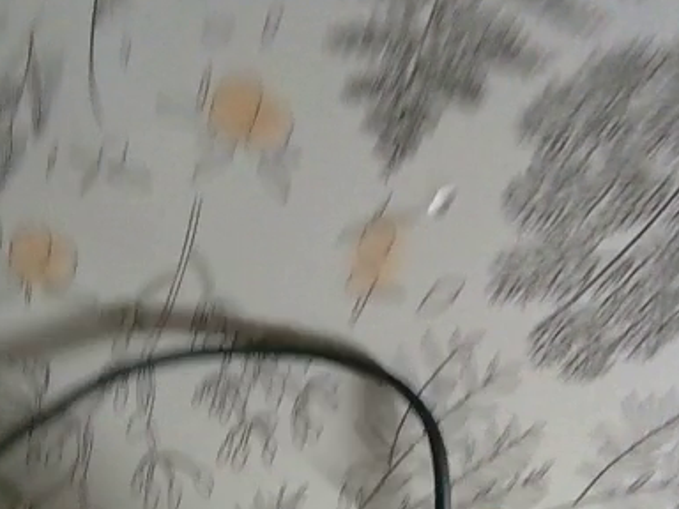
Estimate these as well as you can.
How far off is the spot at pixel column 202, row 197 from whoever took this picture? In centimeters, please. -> 15.3
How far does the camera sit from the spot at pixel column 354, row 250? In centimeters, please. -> 14.7
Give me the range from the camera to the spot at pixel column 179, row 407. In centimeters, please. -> 15.0
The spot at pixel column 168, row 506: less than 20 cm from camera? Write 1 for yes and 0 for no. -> 1
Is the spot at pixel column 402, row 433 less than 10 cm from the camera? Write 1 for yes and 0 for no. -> 0
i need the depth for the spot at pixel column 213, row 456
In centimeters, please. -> 14.8
